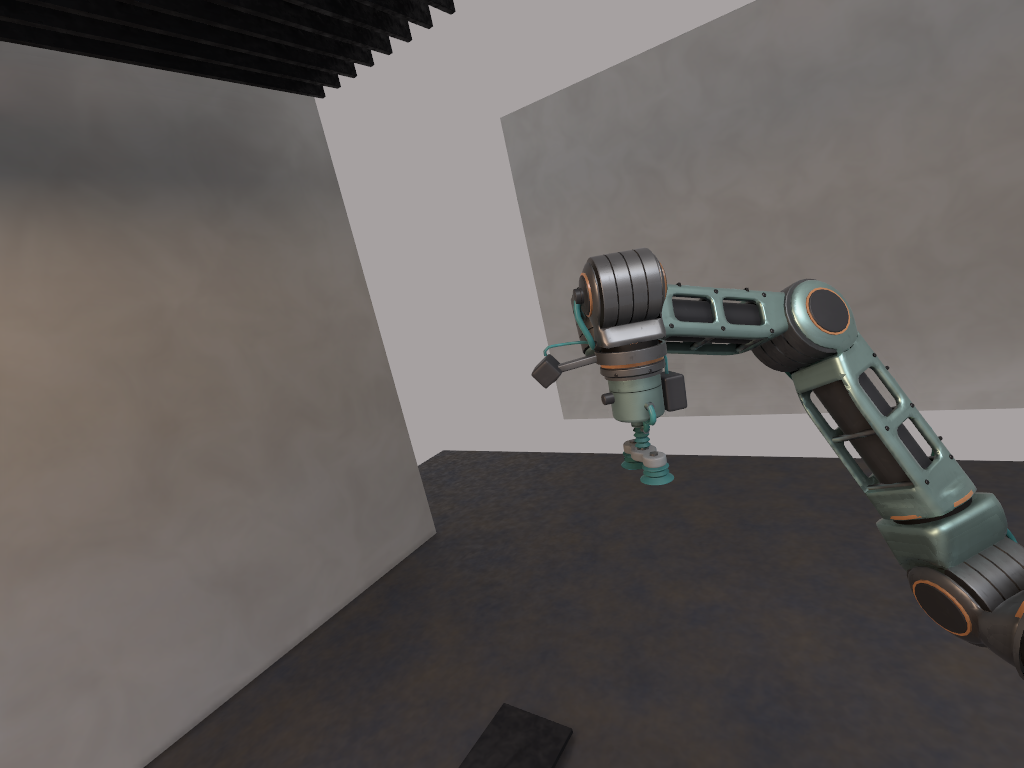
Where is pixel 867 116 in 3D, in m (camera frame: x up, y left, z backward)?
(1.961, -2.606, -3.709)

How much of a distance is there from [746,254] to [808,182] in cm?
68.7

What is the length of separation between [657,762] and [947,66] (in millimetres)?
4542

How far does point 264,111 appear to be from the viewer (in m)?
2.957

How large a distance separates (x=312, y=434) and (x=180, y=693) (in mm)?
1398

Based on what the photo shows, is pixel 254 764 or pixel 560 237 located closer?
pixel 254 764

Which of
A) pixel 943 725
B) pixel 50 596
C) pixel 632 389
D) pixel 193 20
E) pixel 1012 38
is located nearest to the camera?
pixel 632 389

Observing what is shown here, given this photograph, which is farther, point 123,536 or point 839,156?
point 839,156

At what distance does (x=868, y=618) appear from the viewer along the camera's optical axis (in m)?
2.195

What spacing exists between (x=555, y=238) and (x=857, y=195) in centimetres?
263.4

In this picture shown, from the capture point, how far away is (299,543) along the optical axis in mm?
2968

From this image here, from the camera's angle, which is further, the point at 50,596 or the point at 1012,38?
the point at 1012,38

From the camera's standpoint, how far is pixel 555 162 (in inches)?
200.59

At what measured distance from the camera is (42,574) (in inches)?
81.00

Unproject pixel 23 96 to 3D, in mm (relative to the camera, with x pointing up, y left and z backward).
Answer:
(1194, 2028, -2101)

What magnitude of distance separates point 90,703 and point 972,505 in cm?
305.9

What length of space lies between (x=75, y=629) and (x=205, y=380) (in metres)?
1.183

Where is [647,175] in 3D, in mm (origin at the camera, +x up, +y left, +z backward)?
(1919, -1247, -4657)

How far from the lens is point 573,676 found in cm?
224.8

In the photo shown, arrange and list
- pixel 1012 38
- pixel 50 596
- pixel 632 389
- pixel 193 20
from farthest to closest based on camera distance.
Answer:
pixel 1012 38 > pixel 50 596 > pixel 193 20 > pixel 632 389

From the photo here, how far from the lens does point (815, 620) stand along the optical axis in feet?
7.379

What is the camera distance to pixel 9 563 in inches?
78.03

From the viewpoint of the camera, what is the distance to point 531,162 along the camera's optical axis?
5.234m
